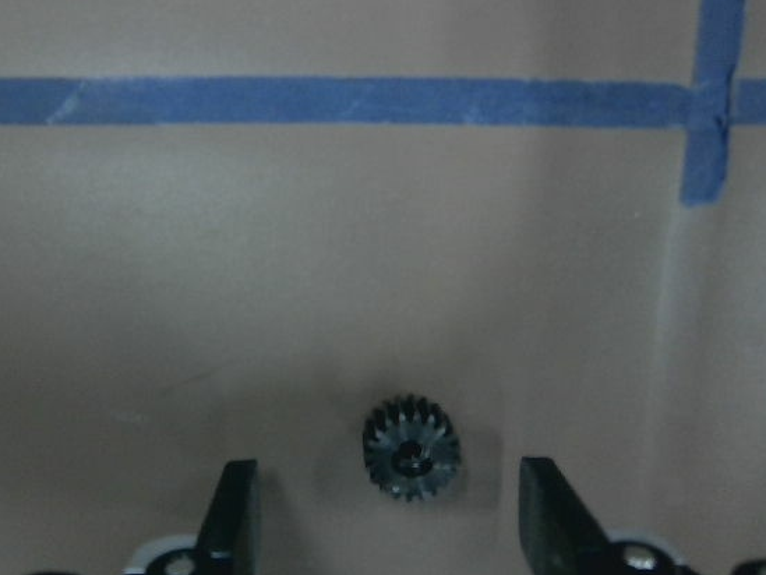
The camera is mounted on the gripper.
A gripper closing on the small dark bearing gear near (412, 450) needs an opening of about 2.4 cm.
